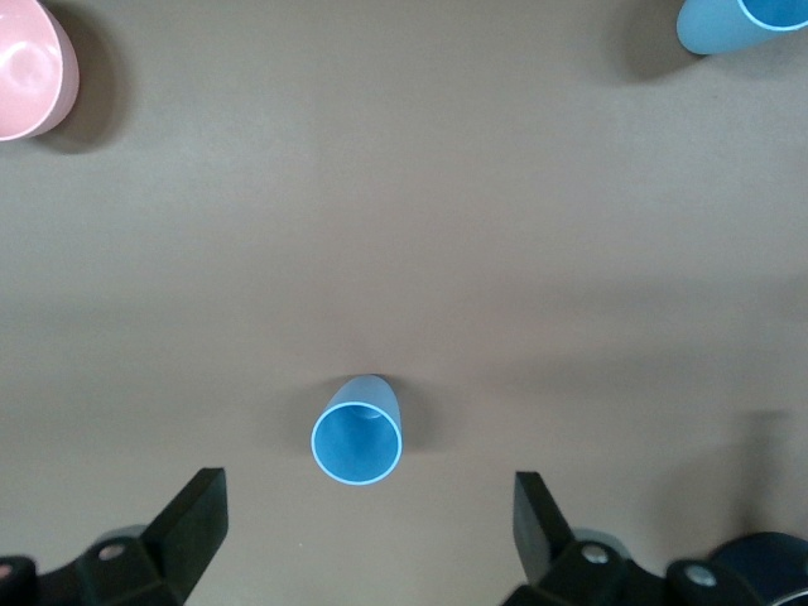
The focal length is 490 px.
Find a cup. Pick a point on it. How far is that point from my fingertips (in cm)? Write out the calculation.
Where the fingertips would meet: pixel (374, 482), depth: about 16.4 cm
Cup: pixel (357, 442), depth: about 48.4 cm
Ahead = object depth - fingertip depth = 48.4 - 16.4 = 32.0 cm
Right of the fingertips: about -3.8 cm
Down from the fingertips: about 7.7 cm
Straight-line distance = sqrt(ahead^2 + right^2 + down^2) = sqrt(32.0^2 + (-3.8)^2 + 7.7^2) = 33.1 cm
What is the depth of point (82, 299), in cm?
50.9
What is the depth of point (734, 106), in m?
0.456
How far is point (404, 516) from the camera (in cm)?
55.6
